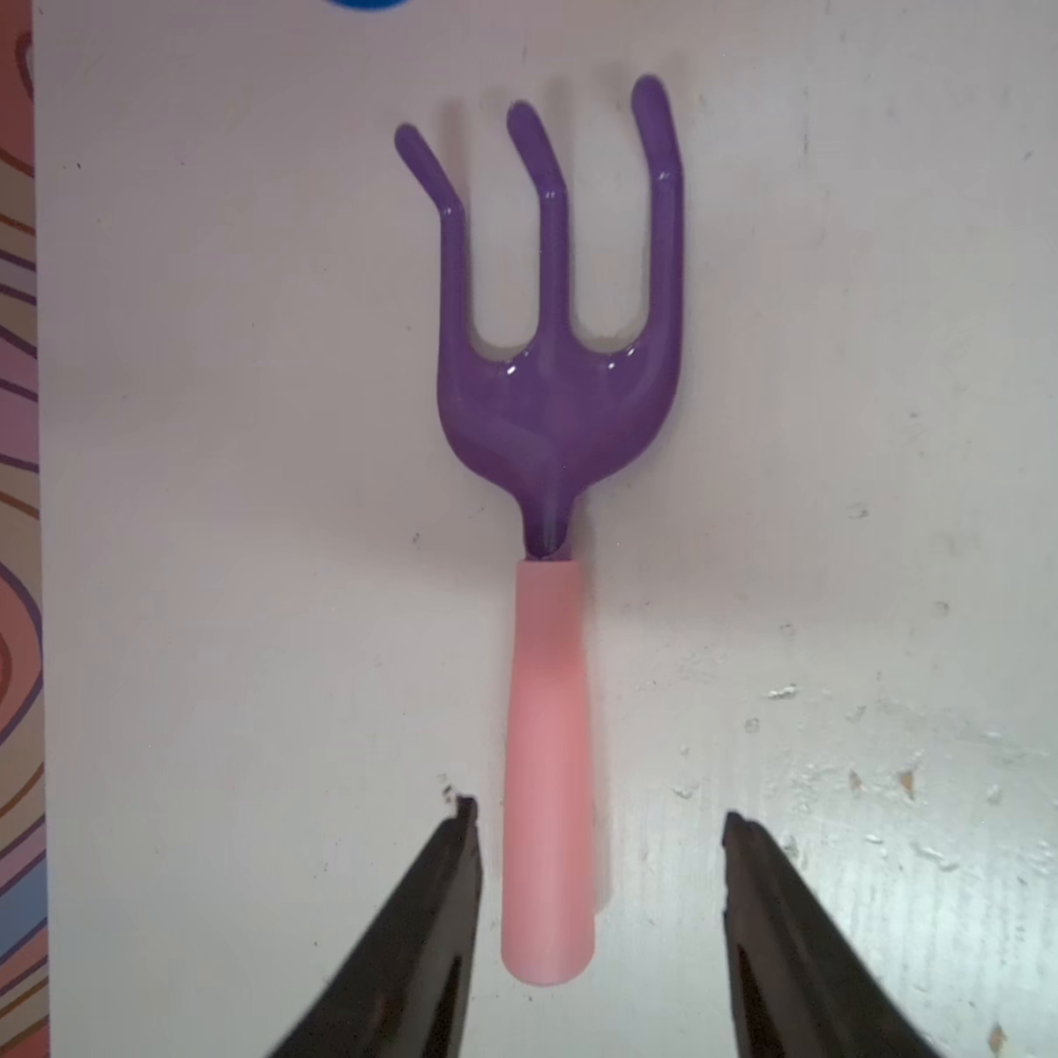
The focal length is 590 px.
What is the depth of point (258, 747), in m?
0.201
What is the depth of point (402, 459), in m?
0.182
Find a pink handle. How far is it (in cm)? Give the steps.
Pixel: (547, 769)
Edge pixels: (506, 772), (591, 772)
Apparent span = 591 - 506 = 85 px
Physical span: about 2.3 cm
Depth = focal length * physical span / apparent span = 590 * 2.3 / 85 = 16.0 cm
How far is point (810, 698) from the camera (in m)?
0.153
